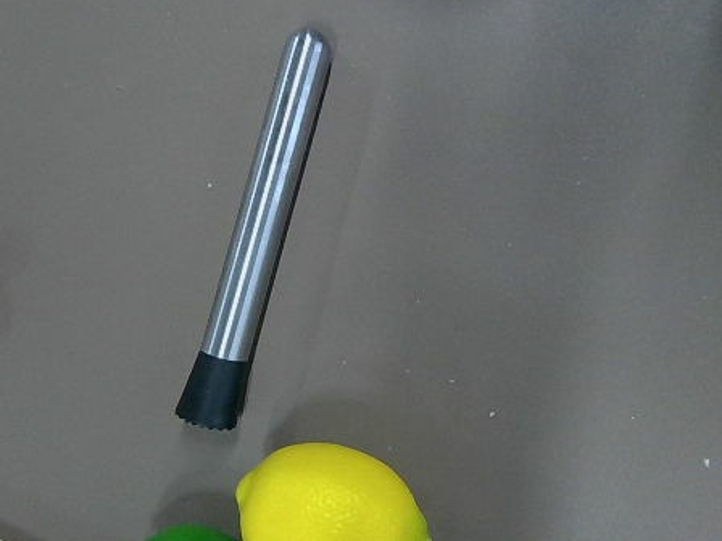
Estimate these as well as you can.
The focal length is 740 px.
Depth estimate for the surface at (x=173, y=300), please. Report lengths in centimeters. Approximately 40.5 cm.
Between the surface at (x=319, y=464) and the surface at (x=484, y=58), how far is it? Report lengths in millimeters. Approximately 212 mm.
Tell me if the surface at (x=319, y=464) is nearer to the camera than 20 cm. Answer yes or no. No.
